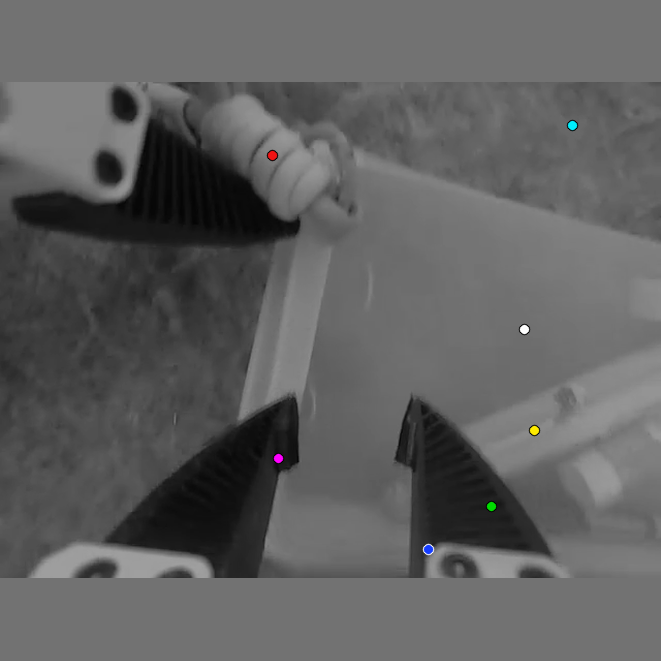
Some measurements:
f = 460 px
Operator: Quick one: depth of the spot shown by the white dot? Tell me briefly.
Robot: Maybe 19.2 cm.
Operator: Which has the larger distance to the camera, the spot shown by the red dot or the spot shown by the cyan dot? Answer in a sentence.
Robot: The spot shown by the cyan dot is the farther one.
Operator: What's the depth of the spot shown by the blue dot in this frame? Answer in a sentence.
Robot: The camera is 7.7 cm from the spot shown by the blue dot.
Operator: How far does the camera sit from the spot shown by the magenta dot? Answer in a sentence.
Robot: It's 12.0 cm away.
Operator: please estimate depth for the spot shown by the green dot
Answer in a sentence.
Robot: Its depth is about 9.0 cm.
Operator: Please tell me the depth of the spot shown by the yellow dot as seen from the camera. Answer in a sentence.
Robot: I'd say 19.3 cm.
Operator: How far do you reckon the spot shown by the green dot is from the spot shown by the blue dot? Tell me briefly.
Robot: About 2.0 cm.
